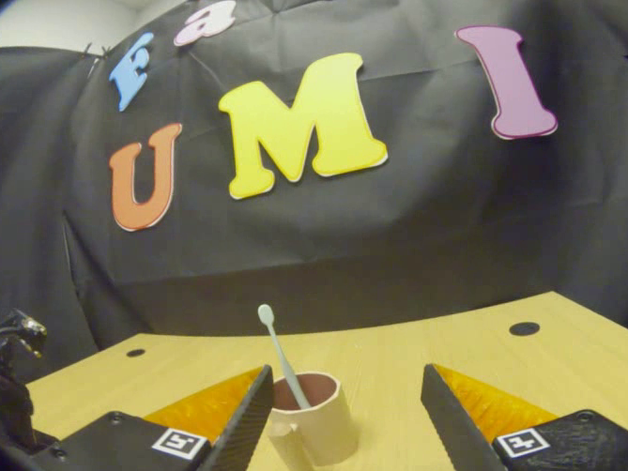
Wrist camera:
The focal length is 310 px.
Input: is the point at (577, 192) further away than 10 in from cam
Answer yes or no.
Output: Yes
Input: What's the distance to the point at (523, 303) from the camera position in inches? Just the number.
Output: 19.3
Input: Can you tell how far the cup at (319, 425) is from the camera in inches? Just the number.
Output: 8.5
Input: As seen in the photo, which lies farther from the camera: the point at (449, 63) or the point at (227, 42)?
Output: point at (227, 42)
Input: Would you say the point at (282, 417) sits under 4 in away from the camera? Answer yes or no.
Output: No
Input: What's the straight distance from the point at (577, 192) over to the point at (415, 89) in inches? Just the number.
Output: 16.2
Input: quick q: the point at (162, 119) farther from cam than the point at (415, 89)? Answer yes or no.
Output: Yes
